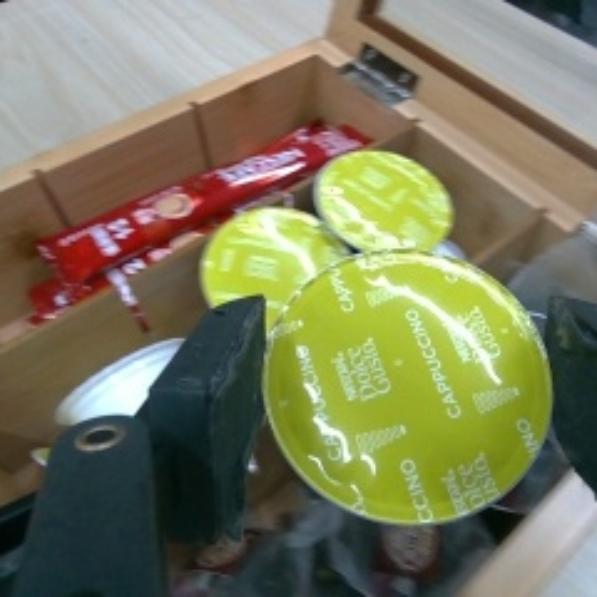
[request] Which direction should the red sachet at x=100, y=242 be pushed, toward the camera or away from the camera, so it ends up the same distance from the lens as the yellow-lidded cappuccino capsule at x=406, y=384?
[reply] Toward the camera.
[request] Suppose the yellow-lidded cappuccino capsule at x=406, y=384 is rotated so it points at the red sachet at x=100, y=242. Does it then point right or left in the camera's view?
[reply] Left.
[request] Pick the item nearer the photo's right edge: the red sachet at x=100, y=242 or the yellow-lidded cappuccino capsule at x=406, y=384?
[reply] The yellow-lidded cappuccino capsule.
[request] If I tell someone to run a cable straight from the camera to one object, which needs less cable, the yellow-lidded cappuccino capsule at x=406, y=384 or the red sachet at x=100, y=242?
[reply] The yellow-lidded cappuccino capsule.
